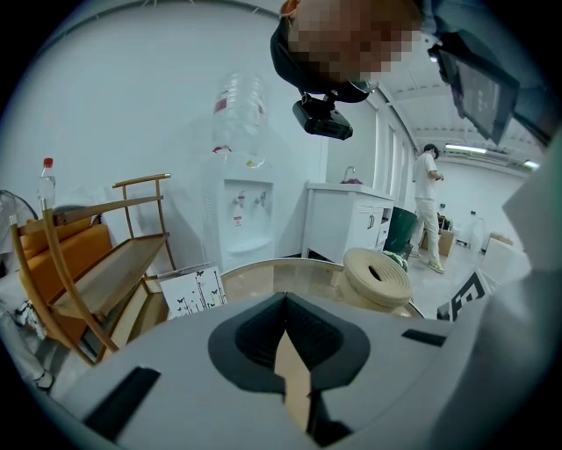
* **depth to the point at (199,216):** 33.0 inches
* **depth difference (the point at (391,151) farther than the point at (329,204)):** 47.8 inches
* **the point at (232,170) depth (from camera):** 18.7 inches
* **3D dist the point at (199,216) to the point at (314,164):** 42.7 inches
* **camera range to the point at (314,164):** 46.4 inches
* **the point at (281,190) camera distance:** 42.5 inches
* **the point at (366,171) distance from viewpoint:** 71.8 inches
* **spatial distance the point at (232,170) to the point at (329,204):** 30.9 inches
